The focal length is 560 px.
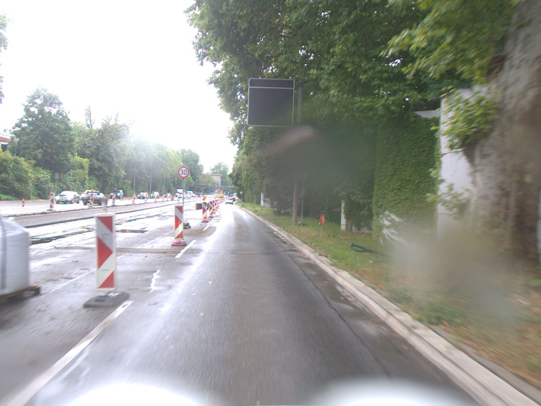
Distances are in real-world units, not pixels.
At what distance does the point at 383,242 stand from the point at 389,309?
414 inches

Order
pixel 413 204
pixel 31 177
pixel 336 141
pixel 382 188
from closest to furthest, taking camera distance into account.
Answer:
pixel 413 204, pixel 382 188, pixel 336 141, pixel 31 177

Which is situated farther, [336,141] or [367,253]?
[336,141]

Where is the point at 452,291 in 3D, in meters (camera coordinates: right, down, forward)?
(2.55, 1.18, 7.92)

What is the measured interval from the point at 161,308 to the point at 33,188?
6688cm

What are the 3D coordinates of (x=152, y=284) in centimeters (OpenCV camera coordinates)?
(-209, 137, 994)

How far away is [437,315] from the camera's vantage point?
6.74 metres

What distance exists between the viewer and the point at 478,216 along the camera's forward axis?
8.90m

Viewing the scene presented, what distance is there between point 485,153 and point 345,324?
350 cm

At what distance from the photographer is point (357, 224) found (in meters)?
26.2

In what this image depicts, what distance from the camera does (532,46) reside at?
878 cm

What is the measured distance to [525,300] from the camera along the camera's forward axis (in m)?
7.23

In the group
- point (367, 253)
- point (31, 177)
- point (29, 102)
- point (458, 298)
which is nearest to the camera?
point (458, 298)

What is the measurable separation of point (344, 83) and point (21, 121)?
6604cm

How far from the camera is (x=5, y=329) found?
633 centimetres

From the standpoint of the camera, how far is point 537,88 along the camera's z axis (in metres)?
8.70

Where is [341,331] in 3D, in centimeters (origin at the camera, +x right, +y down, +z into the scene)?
(83, 143, 660)

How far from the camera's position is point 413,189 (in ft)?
57.9

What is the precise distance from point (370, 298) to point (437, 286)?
979 mm

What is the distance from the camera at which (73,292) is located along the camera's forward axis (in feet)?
29.5

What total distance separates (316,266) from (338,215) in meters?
17.7

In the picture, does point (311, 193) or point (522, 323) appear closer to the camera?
point (522, 323)

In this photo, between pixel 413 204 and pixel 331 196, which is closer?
pixel 413 204
